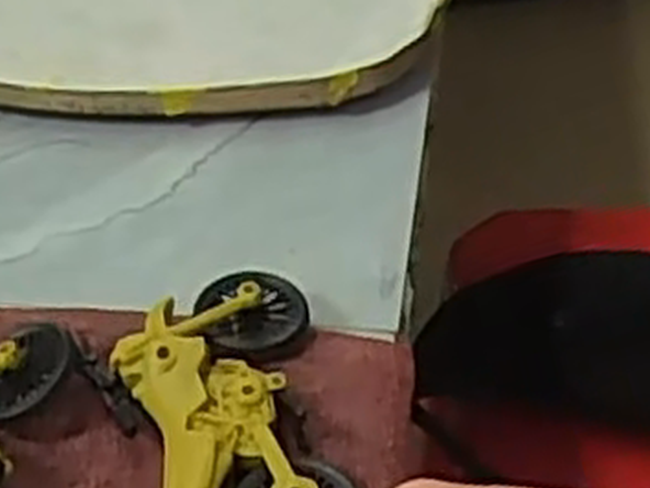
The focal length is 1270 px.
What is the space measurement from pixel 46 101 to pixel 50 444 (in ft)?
0.606

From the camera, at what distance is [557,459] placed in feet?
2.606

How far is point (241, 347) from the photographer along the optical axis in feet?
1.372

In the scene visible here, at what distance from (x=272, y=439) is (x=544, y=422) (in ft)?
1.463

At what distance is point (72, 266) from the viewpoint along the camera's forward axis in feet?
1.577

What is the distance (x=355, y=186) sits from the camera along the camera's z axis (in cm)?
51.2

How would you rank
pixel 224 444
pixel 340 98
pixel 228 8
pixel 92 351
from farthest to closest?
pixel 228 8 → pixel 340 98 → pixel 92 351 → pixel 224 444

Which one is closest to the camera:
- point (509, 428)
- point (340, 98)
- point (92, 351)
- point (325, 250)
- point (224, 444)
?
point (224, 444)

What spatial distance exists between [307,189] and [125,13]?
0.167 meters

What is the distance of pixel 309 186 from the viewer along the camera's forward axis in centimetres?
51.5

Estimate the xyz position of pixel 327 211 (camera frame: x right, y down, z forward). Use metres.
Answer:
(0.001, -0.013, 0.499)

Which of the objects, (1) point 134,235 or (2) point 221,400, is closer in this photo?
(2) point 221,400

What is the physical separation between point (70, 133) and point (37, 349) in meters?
0.156

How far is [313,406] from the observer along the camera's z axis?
0.409 metres

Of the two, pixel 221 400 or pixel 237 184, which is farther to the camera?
pixel 237 184

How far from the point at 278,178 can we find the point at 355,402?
0.444 feet

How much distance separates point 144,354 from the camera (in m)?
0.407

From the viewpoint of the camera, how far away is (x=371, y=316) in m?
0.457

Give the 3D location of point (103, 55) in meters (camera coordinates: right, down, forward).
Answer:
(-0.104, -0.089, 0.589)

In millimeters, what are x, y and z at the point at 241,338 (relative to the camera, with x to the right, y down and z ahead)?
(-28, 31, 420)

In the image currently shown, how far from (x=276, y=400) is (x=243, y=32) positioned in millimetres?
247

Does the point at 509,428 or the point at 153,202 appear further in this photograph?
the point at 509,428

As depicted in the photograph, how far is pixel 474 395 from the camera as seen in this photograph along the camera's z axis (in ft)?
2.635
